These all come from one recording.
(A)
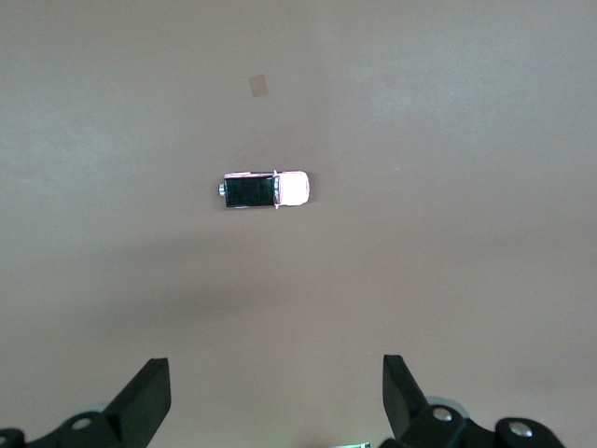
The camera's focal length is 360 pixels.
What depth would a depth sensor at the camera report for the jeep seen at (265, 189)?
around 54.1 centimeters
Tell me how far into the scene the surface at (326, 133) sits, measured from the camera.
around 54.4 centimeters
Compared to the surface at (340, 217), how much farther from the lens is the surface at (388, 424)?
around 8.9 centimeters
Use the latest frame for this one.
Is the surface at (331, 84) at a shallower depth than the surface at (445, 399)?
yes
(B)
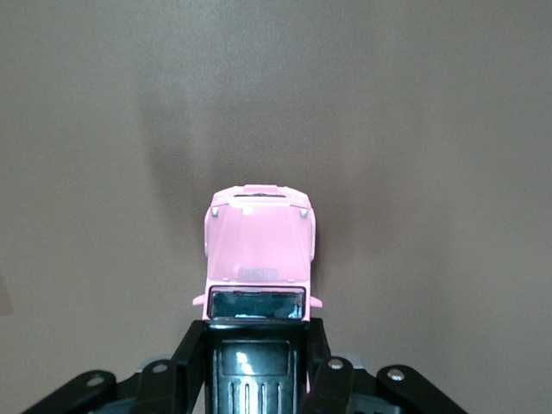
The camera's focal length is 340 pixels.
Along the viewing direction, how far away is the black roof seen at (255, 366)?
around 12.9 centimeters
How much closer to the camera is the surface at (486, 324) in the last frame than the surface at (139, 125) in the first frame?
35.8 centimeters
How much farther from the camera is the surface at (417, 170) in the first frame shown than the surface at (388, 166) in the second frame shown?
39.6 centimeters
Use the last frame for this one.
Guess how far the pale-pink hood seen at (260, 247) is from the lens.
around 13.8 centimeters
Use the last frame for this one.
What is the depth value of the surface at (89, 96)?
around 15.4 centimeters
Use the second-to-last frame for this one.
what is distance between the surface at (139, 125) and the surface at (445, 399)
around 69.3 centimeters
